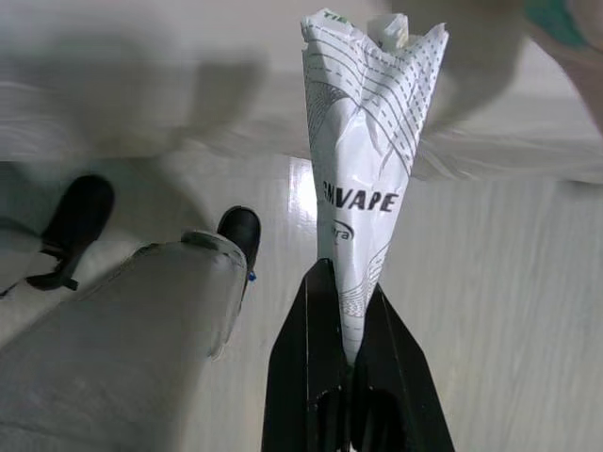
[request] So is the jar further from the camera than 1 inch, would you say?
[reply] I don't see a jar.
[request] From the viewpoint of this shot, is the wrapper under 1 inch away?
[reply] No
